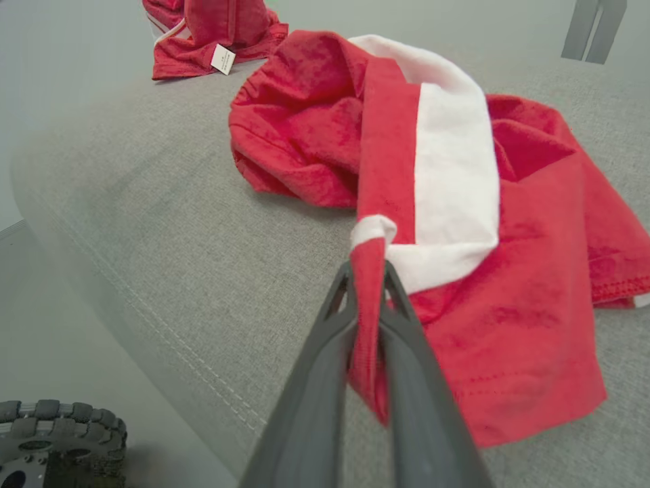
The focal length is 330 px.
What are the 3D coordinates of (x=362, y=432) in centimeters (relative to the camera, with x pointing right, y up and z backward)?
(1.5, -7.6, -13.4)

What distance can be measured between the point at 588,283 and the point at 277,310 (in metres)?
0.14

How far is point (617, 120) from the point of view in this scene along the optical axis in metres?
0.21

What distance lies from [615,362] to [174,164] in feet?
0.99

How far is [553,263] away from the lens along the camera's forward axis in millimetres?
109

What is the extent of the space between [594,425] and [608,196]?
10.1cm

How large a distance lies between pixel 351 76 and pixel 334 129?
1.21 inches

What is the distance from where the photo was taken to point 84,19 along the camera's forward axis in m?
0.74

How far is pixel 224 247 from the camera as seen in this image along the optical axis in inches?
8.25

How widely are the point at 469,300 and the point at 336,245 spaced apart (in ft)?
0.29

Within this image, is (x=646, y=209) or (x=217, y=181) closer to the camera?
(x=646, y=209)

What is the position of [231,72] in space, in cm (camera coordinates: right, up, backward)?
(-10.1, 18.7, -37.3)

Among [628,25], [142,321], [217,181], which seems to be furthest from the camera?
[628,25]

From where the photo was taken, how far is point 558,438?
0.373 ft

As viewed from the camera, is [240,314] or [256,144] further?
[256,144]

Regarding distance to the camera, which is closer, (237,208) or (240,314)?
(240,314)

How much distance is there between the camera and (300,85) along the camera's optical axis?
0.22 m

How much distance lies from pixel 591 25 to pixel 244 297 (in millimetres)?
717

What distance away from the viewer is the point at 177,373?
178 mm

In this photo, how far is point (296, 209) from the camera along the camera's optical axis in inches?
8.37

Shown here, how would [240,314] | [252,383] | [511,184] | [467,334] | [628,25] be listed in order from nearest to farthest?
[467,334]
[511,184]
[252,383]
[240,314]
[628,25]

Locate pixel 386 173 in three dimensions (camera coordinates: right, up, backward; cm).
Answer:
(2.5, 2.9, -13.5)

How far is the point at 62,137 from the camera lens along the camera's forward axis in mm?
354
